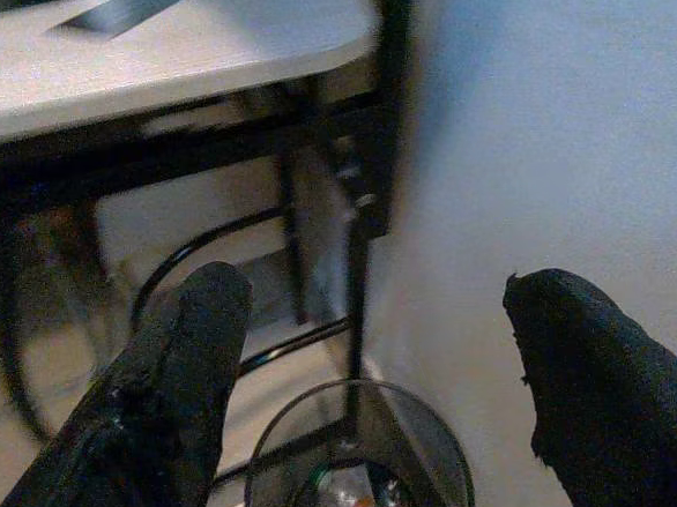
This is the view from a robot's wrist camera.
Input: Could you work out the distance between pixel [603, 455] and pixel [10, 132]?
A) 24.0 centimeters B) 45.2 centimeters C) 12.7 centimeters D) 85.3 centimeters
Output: A)
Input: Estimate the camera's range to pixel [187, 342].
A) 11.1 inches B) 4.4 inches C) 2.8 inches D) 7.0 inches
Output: C)
